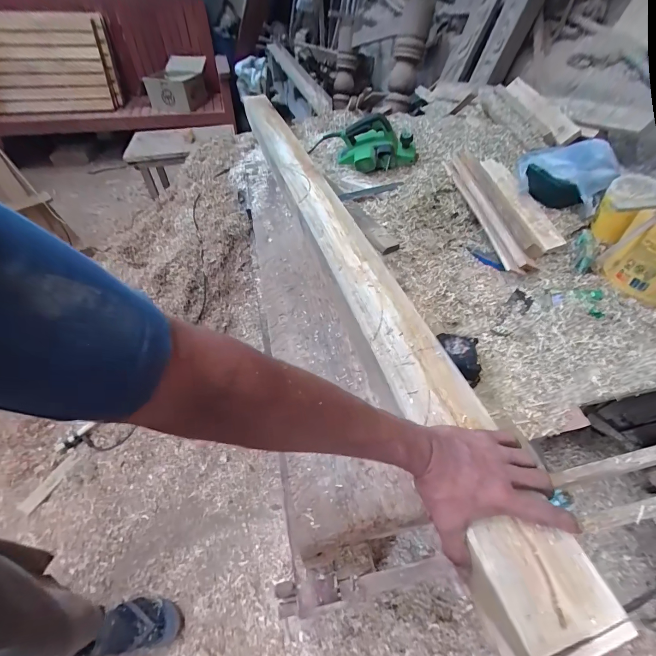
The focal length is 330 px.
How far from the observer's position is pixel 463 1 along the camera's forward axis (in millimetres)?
1765

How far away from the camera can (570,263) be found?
738mm

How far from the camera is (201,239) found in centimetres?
147.9

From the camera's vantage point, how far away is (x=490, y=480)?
14.12 inches

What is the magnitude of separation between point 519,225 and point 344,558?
0.80 m

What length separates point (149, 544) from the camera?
107.5 cm

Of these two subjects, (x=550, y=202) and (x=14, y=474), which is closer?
(x=550, y=202)

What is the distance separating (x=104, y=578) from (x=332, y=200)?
1.30m

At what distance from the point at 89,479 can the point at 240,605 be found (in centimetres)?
70.6

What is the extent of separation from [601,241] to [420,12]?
1.55 metres

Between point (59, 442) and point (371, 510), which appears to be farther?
point (59, 442)

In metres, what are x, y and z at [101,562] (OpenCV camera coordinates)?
(-0.710, 0.736, 1.041)

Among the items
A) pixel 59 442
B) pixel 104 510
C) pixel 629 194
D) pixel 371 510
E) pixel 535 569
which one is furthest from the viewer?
pixel 59 442

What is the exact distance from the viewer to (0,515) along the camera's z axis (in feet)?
3.68

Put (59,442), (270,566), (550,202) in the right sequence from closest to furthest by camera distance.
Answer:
(550,202) < (270,566) < (59,442)

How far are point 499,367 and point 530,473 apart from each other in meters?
0.27

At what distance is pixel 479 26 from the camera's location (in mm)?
1389

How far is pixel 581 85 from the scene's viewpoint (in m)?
1.14

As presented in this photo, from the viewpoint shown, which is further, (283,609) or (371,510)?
(283,609)

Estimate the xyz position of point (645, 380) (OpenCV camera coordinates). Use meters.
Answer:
(0.562, 0.093, 0.588)

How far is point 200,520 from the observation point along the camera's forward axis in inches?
43.92

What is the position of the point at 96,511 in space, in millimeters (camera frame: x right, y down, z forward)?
(-798, 634, 1145)

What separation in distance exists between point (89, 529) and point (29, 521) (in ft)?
0.69
